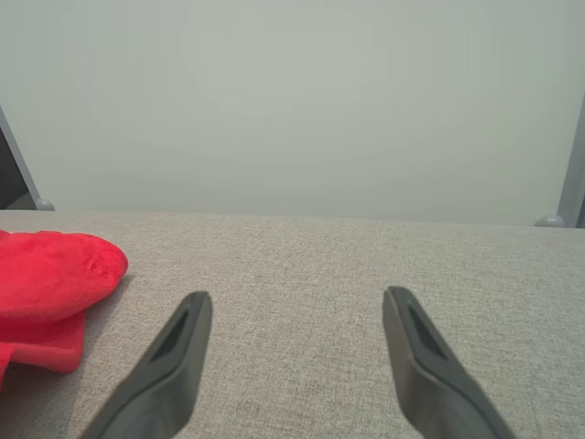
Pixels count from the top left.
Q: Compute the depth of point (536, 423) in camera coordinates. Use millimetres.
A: 180 mm
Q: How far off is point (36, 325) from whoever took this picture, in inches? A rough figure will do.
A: 9 in
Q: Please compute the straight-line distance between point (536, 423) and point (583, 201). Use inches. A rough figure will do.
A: 21 in
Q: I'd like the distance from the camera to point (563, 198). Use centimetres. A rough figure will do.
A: 60 cm
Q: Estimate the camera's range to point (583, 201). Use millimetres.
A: 597 mm
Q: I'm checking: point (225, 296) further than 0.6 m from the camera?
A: no
